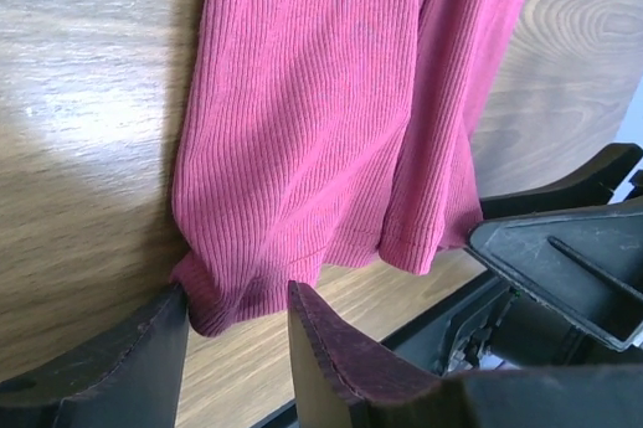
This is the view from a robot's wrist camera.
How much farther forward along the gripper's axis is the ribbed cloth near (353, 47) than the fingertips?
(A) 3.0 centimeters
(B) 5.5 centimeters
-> B
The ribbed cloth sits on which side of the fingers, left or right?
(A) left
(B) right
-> B
